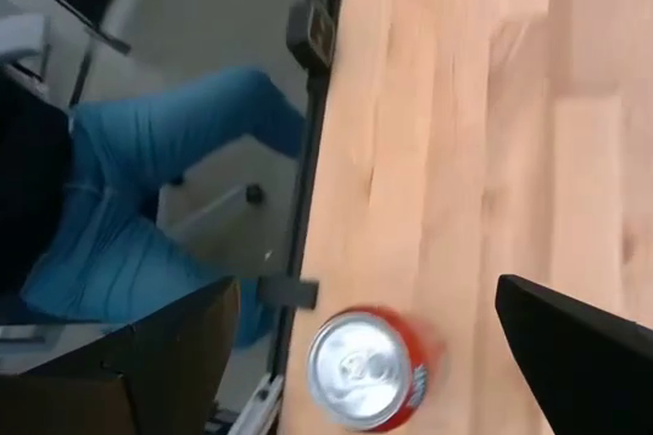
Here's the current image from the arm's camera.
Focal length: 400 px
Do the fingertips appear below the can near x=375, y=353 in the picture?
No
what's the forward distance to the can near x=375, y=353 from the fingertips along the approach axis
About 2.5 inches
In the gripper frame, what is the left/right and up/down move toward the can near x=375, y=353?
0.4 inches to the right / 2.9 inches down
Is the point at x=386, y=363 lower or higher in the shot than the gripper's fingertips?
Lower
